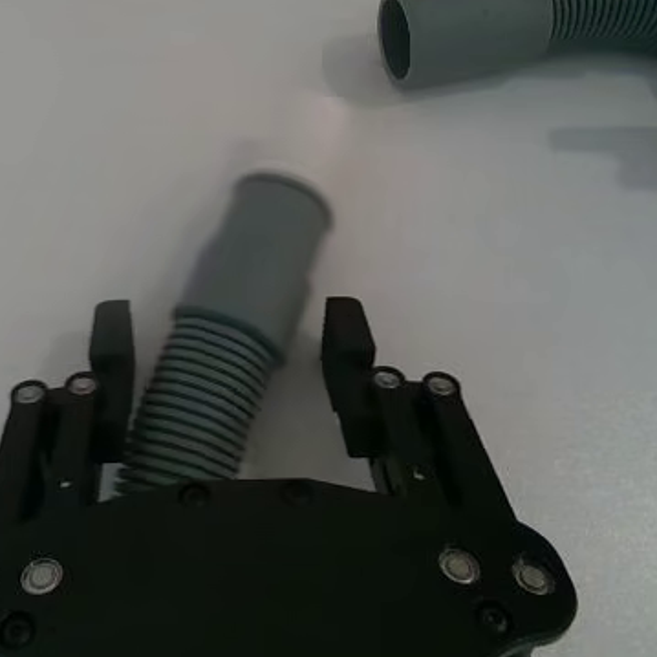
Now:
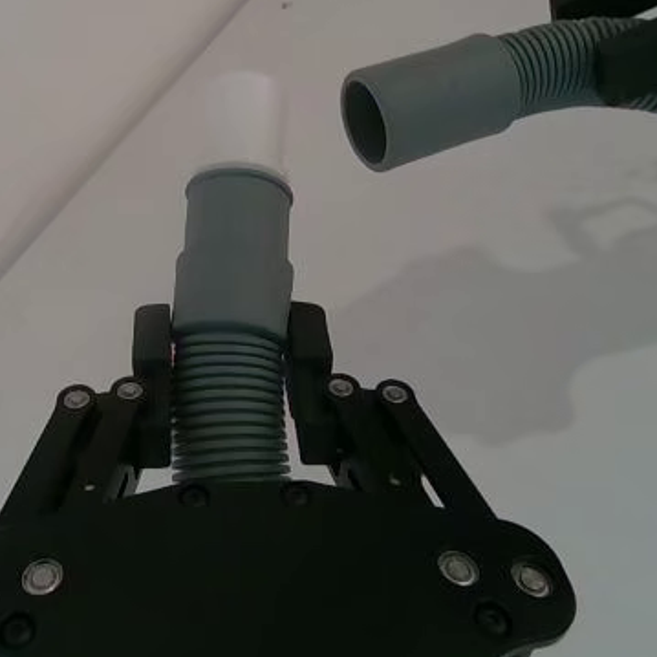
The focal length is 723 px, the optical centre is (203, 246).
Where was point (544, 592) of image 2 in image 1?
on the gripper
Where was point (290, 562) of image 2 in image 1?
on the gripper
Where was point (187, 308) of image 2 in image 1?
moved
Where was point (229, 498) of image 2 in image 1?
on the gripper
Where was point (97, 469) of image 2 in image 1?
on the gripper
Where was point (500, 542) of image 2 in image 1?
on the gripper
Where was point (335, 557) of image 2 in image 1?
on the gripper
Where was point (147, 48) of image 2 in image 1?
out of view
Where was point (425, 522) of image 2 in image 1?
on the gripper
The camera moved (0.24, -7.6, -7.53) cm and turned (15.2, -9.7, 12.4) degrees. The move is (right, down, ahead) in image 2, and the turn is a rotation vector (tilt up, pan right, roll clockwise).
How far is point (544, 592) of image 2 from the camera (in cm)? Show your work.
In image 1: it moves with the camera, so can't triangulate
Depth: about 9.3 cm
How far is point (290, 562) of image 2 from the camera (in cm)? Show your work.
In image 1: it moves with the camera, so can't triangulate
Depth: about 9.7 cm
